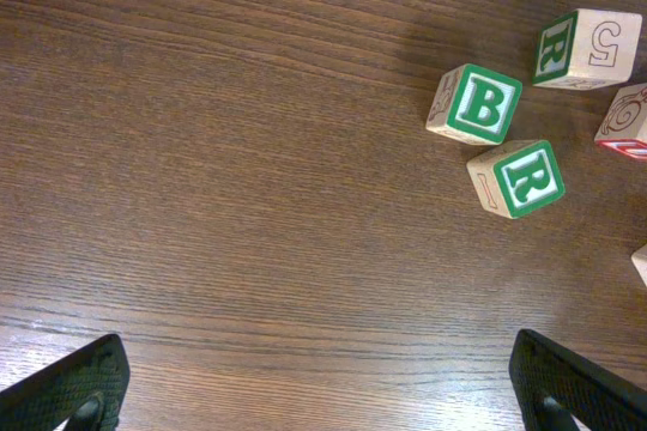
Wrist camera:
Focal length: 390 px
What is the Euclidean distance from the gripper fingertips to the block near (588, 41)? Reply in plain English.
Answer: From the fingertips, the distance to the block near (588, 41) comes to 7.3 in.
